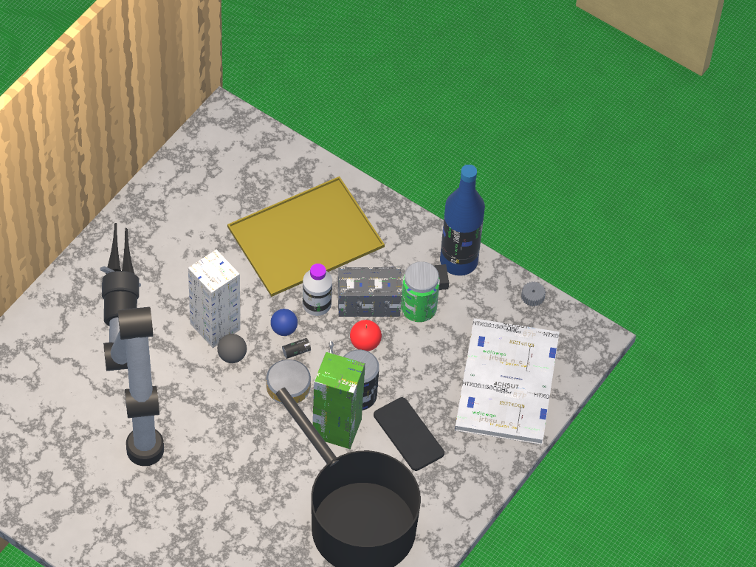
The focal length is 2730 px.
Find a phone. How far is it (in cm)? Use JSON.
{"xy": [409, 433], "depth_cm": 515.7}
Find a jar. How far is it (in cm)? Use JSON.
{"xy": [420, 291], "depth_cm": 521.3}
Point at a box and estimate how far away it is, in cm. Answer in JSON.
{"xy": [338, 399], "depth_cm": 500.6}
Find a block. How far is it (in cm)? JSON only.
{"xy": [443, 276], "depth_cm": 533.6}
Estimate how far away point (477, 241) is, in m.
5.290
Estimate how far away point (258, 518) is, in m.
5.054
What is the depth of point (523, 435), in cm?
515.3
